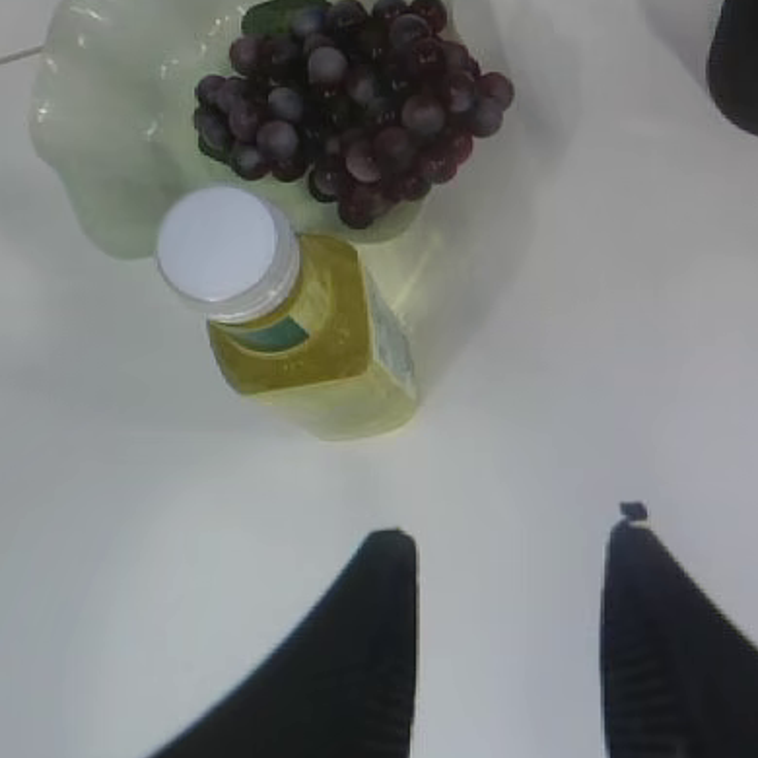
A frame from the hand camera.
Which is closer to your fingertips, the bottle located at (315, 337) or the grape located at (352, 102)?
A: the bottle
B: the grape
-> A
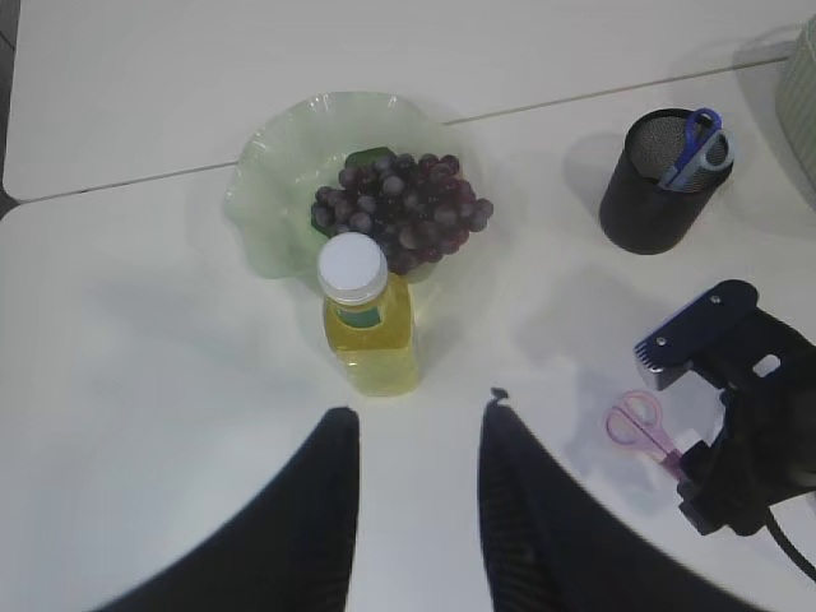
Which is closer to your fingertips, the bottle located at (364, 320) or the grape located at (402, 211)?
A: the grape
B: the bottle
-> B
